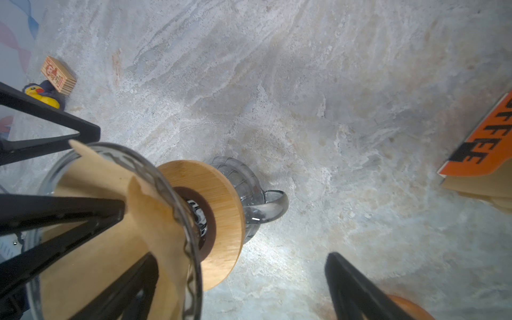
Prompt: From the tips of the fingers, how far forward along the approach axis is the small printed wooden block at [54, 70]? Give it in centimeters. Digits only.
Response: 27.8

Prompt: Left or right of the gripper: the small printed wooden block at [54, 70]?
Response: left

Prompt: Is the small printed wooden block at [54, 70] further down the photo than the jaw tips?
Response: no

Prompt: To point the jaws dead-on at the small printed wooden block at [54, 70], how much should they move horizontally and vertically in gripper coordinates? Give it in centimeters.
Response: left: 31.7 / up: 7.8

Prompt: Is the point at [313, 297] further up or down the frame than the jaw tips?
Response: down

